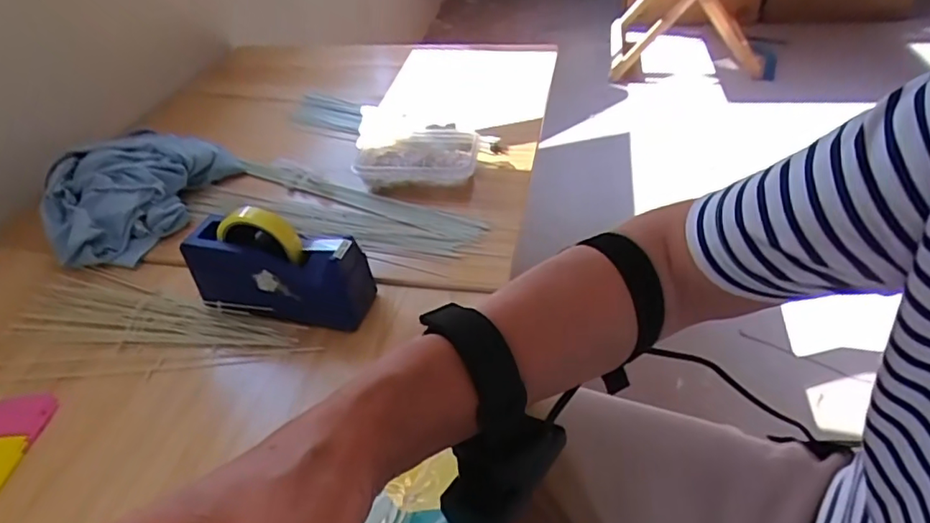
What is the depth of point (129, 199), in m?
0.817
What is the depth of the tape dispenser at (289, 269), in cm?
64.6
